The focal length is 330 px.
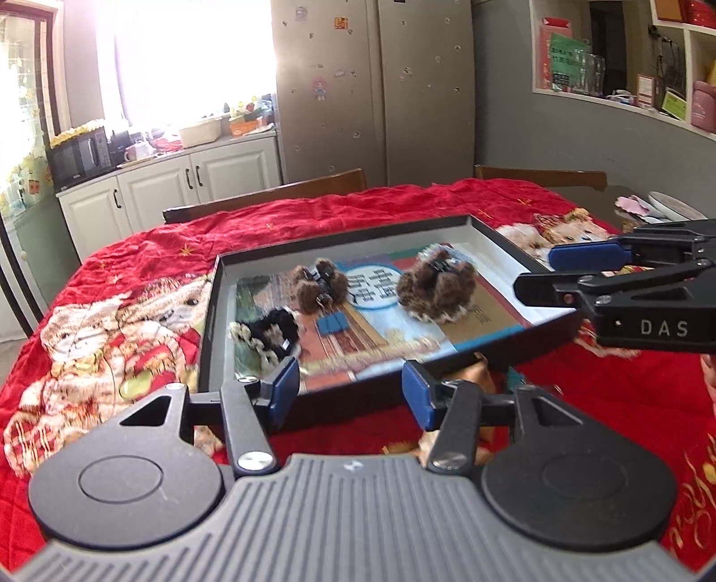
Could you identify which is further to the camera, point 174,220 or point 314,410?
point 174,220

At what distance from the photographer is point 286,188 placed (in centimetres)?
72.6

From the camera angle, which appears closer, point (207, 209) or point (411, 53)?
point (207, 209)

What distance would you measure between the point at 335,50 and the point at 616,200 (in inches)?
45.06

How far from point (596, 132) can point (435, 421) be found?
4.079 ft

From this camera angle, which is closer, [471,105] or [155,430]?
[155,430]

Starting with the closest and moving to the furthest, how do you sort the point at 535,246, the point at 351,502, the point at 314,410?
the point at 351,502 → the point at 314,410 → the point at 535,246

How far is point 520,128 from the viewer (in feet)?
3.975

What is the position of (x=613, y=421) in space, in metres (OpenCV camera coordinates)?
(0.199, 0.105, 0.182)

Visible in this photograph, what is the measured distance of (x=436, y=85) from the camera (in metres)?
1.274

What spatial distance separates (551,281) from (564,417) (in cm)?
10.4

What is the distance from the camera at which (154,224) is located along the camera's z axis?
5.229 ft

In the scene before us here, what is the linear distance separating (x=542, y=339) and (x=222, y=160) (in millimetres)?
1702

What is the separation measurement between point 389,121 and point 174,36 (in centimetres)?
156.7

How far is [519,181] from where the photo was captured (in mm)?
658

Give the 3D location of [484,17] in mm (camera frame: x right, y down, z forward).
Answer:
(619, -1274, 1116)

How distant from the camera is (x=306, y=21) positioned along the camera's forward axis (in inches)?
39.63

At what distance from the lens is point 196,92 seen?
1677 mm

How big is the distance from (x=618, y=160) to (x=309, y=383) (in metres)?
1.161

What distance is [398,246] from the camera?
402 mm

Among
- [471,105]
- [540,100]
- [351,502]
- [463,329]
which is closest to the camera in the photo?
[351,502]

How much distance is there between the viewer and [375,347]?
0.899ft

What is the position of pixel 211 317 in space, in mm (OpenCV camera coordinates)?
(-127, 29, 276)
